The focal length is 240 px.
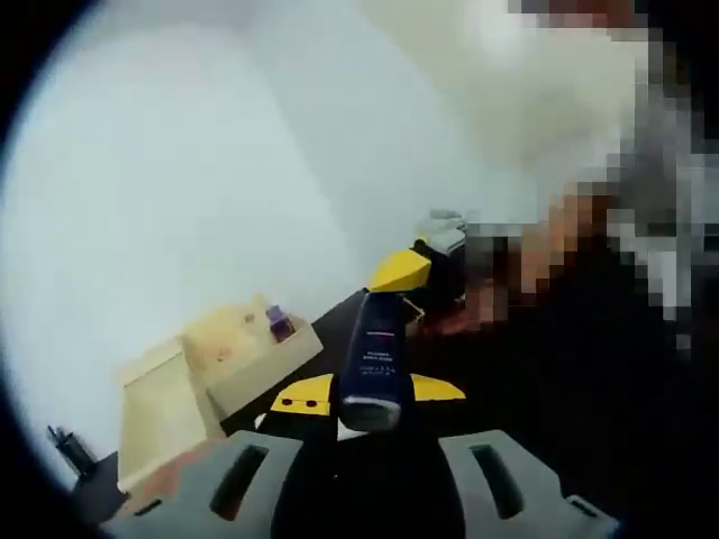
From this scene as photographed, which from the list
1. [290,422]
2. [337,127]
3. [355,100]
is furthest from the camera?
[337,127]

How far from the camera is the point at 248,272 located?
56.1 centimetres

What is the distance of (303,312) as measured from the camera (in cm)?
63.9

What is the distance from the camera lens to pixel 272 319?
388 millimetres

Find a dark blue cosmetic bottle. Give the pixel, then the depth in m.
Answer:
(374, 357), 0.106 m

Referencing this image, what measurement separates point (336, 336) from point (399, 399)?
0.376 meters

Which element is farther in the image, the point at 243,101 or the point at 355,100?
the point at 243,101

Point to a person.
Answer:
[663, 191]

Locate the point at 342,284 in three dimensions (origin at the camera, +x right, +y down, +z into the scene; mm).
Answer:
(-69, 48, 750)

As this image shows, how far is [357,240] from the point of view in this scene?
782 millimetres

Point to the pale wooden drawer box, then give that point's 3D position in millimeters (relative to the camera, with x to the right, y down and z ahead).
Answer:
(242, 354), at (-216, 150, 364)

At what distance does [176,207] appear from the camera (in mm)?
453

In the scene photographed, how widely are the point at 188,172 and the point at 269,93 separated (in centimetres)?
49.9

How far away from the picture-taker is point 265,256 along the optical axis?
60.4 centimetres

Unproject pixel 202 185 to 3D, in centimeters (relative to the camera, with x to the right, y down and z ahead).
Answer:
(-44.0, -22.9, 51.2)

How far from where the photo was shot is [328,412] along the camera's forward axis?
0.075 metres

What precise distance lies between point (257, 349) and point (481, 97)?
710 mm

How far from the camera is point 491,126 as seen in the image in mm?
410

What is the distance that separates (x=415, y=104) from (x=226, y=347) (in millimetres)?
694

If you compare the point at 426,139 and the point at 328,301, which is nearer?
the point at 426,139
